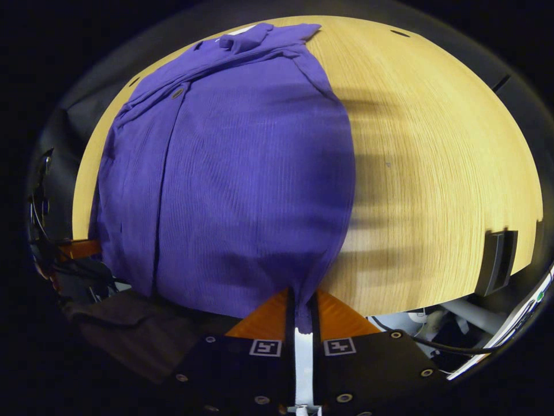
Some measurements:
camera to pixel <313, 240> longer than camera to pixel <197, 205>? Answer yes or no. no
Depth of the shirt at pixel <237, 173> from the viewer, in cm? ~14.5 centimeters
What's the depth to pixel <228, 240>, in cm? ~13.8 centimeters
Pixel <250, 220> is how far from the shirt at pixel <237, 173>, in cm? ~4.4 centimeters
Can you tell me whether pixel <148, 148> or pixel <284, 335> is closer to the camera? pixel <284, 335>
